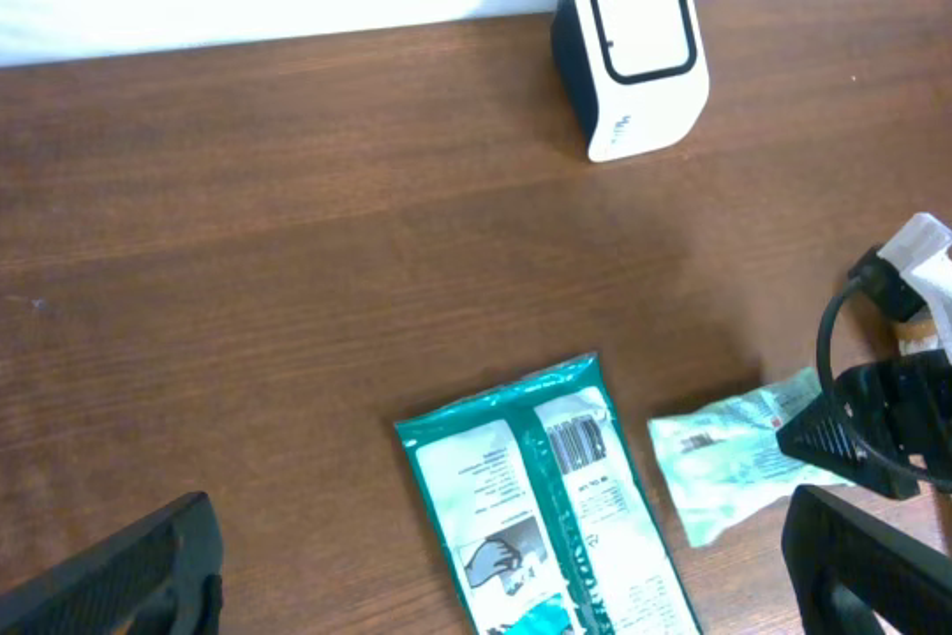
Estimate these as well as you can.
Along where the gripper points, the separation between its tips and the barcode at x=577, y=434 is 22.8 cm.
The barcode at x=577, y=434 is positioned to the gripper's right.
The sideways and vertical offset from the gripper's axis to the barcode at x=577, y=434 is 4.6 cm to the right and 15.7 cm down.
